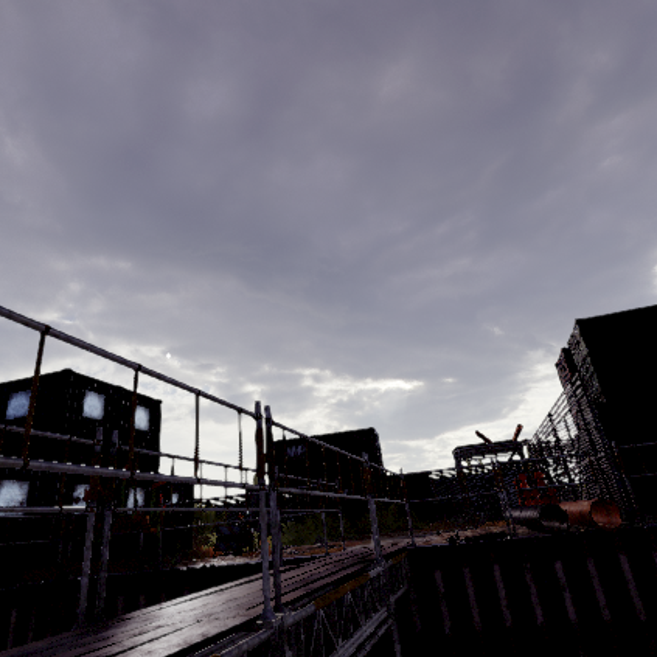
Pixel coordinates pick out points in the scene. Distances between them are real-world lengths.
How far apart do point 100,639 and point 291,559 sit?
770cm

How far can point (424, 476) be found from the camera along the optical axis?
27.5 m

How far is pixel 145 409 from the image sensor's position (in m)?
17.8

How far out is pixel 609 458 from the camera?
31.3 feet

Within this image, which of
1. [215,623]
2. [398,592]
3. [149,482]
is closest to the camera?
[215,623]

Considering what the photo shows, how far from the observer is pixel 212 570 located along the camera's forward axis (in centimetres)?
1061

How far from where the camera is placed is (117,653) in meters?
2.74

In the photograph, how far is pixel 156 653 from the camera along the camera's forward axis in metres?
2.60

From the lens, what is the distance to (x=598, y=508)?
1024 cm

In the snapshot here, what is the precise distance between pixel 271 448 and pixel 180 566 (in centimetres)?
989

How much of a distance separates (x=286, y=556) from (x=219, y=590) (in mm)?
6456

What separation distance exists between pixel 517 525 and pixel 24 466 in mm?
12010

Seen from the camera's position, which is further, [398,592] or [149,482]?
[149,482]

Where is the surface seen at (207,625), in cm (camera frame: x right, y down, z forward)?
(-78, 184, 336)

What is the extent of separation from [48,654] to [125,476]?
1339 millimetres

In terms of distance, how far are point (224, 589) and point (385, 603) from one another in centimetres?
257

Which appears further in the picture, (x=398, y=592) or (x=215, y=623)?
(x=398, y=592)

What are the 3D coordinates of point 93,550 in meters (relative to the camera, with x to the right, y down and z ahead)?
(-6.61, 6.11, 14.51)

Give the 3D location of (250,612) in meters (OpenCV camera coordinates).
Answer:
(-0.55, 1.92, 3.67)

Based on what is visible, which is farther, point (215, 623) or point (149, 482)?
point (149, 482)

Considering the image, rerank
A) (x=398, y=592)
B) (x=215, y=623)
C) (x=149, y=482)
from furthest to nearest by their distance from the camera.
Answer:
(x=149, y=482), (x=398, y=592), (x=215, y=623)

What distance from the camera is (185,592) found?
10596 millimetres

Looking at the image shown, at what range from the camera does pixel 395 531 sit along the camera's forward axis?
24028 millimetres
